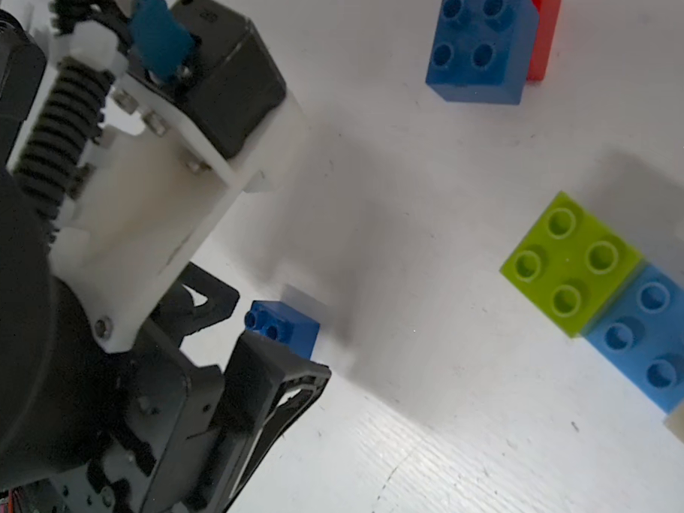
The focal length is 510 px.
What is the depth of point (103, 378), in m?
0.15
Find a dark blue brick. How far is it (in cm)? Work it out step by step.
Location: (487, 22)
Edges: (435, 34), (531, 53)
Span in pixels = √((531 − 435)² + (53 − 34)²) = 98 px
Real span ≈ 3.5 cm
Distance from the camera = focal length × real span / span in pixels = 510 × 3.5 / 98 = 18.2 cm
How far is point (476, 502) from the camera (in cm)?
20.7
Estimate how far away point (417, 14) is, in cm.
23.2
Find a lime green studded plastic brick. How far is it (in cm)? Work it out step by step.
Location: (573, 264)
Edges: (528, 233), (610, 299)
Span in pixels = √((610 − 528)² + (299 − 233)²) = 105 px
Real span ≈ 3.1 cm
Distance from the camera = focal length × real span / span in pixels = 510 × 3.1 / 105 = 15.1 cm
